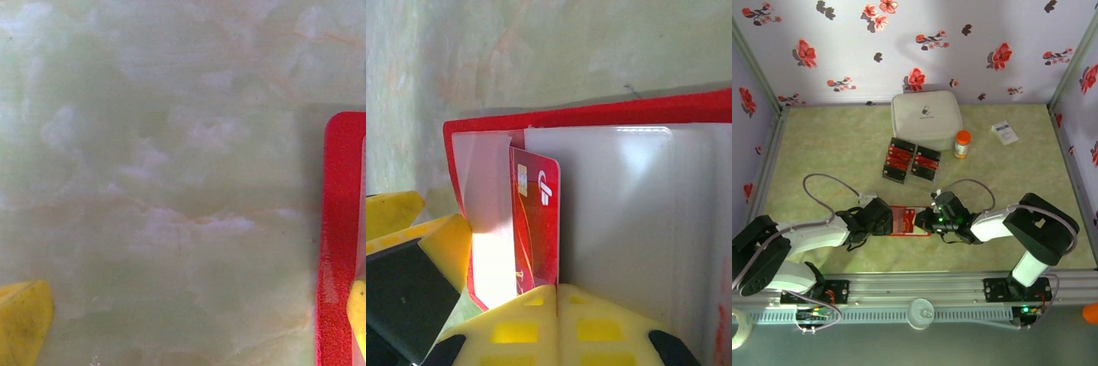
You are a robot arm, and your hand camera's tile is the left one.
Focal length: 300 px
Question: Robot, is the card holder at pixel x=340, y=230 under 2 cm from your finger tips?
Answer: no

